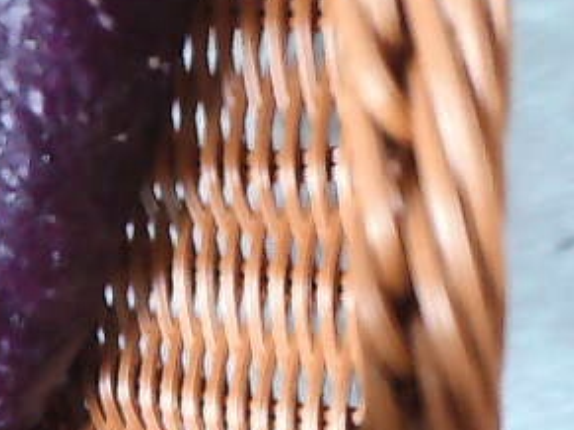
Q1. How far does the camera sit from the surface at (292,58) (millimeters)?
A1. The surface at (292,58) is at a depth of 173mm.

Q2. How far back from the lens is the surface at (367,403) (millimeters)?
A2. Seen from the camera, the surface at (367,403) lies at a depth of 84mm.

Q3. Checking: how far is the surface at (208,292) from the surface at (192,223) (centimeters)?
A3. Measured in 3D, the distance from the surface at (208,292) to the surface at (192,223) is 1.5cm.

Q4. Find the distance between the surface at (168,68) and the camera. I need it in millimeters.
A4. Relative to the camera, the surface at (168,68) sits at a depth of 181mm.

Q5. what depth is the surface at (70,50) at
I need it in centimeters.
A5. The depth of the surface at (70,50) is 16.4cm.

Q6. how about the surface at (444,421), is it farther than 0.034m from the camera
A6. Yep.

